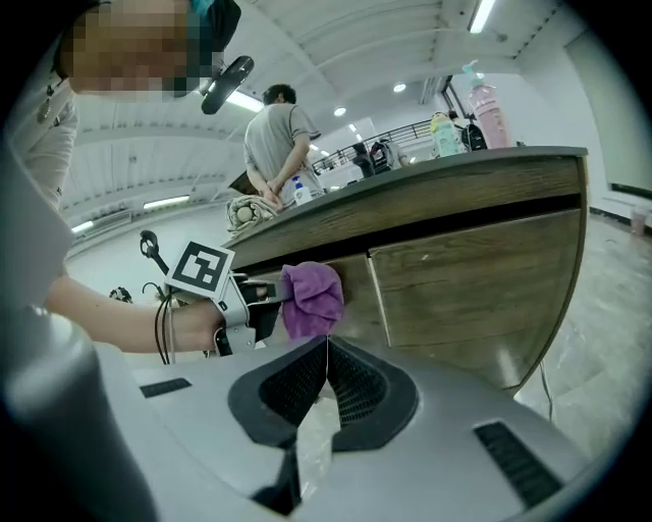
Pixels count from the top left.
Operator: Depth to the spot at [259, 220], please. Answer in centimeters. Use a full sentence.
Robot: From where the picture was taken, the spot at [259, 220] is about 28.3 cm away.
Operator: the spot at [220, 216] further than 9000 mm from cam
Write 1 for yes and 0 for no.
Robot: 0
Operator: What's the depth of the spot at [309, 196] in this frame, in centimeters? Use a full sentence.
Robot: Along the camera's viewing axis, the spot at [309, 196] is 59.9 cm out.
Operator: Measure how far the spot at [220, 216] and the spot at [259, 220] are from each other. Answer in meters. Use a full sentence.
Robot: The actual distance between the spot at [220, 216] and the spot at [259, 220] is close to 5.555 m.
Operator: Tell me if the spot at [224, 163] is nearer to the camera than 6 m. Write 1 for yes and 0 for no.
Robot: 1
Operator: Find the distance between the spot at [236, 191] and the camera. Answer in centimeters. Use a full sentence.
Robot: Along the camera's viewing axis, the spot at [236, 191] is 423.1 cm out.
